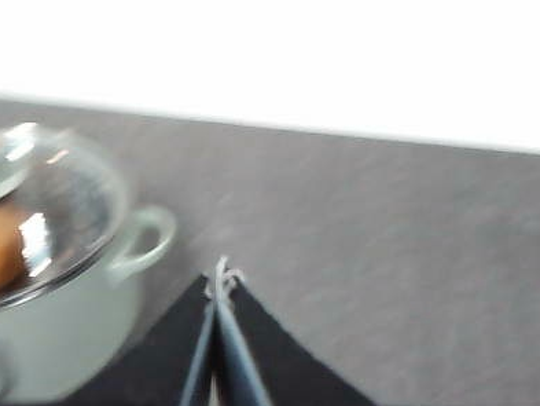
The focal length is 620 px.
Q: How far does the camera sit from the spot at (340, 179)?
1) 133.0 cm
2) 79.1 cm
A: 2
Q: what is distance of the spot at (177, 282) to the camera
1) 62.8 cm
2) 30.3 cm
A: 1
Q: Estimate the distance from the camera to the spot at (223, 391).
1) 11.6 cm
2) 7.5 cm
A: 1
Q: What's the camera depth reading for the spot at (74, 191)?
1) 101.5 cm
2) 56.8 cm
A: 2
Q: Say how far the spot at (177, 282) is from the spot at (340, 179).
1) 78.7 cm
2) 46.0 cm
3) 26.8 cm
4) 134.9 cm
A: 3
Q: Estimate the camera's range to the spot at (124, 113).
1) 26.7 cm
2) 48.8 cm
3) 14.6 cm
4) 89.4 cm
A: 4
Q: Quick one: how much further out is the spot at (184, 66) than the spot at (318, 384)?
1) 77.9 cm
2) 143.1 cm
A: 1
